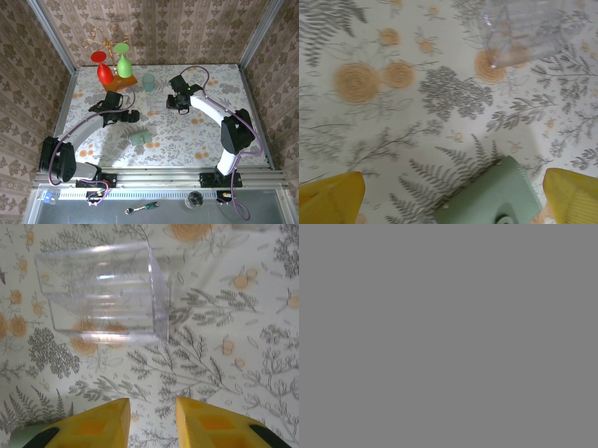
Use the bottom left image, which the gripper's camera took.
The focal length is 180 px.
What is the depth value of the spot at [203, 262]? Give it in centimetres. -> The depth is 17.5 cm.
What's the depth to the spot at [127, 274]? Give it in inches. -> 7.8 in or so.
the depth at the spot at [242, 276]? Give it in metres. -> Estimated at 0.167 m.
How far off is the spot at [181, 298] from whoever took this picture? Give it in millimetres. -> That's 185 mm.
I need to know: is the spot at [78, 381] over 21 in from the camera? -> No.
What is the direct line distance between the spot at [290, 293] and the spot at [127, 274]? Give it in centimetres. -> Estimated: 15.5 cm.
